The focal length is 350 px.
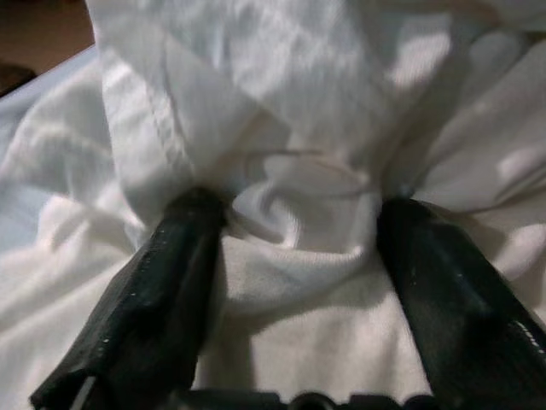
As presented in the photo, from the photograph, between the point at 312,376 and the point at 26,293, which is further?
the point at 26,293

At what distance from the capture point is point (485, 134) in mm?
83

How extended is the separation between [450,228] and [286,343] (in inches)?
1.79

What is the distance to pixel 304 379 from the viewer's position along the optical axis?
2.95 inches

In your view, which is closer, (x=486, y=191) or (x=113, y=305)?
(x=113, y=305)

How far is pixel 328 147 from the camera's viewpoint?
0.259 feet

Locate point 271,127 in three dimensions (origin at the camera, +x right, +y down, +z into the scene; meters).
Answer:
(-0.001, -0.017, 0.079)

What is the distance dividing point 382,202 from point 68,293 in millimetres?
93

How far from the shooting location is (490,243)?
8.8cm

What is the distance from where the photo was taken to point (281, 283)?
0.259ft

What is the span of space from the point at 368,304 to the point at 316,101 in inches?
1.93

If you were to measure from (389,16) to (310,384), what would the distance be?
0.257 ft

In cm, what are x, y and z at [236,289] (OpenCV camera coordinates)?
(-0.9, 2.0, 8.0)

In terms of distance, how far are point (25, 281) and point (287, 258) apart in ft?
0.270

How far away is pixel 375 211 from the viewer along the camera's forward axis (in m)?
0.088

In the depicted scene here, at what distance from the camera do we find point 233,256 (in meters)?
0.083

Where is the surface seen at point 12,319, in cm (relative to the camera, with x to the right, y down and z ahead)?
(-7.3, 3.3, 9.6)

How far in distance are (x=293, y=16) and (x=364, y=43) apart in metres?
0.015

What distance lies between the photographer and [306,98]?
71 mm

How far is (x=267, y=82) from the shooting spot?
0.230 feet
